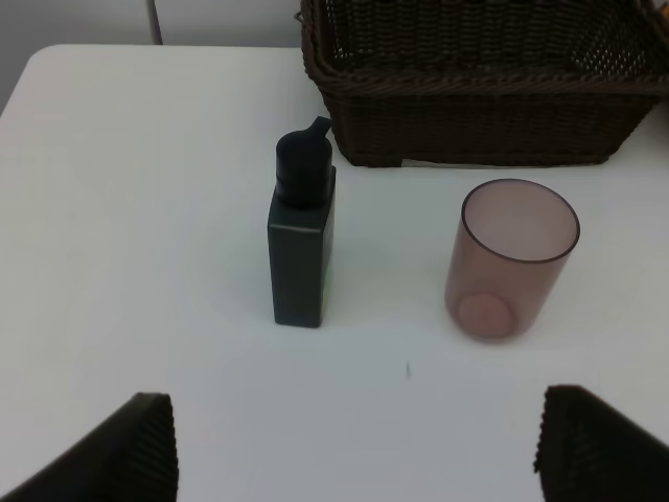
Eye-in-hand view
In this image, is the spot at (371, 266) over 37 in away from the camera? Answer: nope
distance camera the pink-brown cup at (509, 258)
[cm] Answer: 35.8 cm
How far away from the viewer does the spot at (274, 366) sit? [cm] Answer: 42.1 cm
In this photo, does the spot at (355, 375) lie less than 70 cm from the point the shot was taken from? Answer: yep
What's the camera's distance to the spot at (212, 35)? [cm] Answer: 69.3 cm
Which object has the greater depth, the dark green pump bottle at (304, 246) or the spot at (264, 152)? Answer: the spot at (264, 152)
